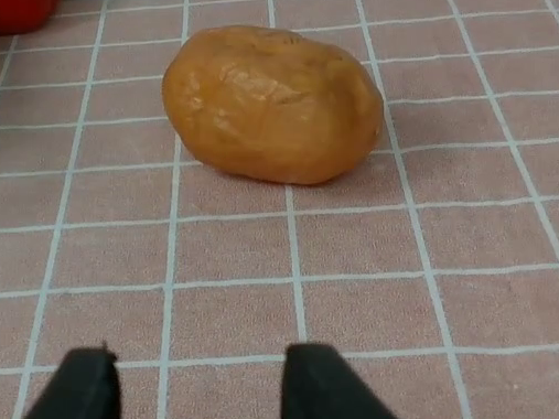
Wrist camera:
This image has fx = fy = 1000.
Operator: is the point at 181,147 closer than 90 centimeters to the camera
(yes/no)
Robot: yes
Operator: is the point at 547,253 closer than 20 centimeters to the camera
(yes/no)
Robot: no
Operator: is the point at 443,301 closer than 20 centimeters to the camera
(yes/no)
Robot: no
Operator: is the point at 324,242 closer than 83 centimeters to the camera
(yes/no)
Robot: yes
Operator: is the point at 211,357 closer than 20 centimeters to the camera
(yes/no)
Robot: no
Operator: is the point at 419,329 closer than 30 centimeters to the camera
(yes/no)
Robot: no
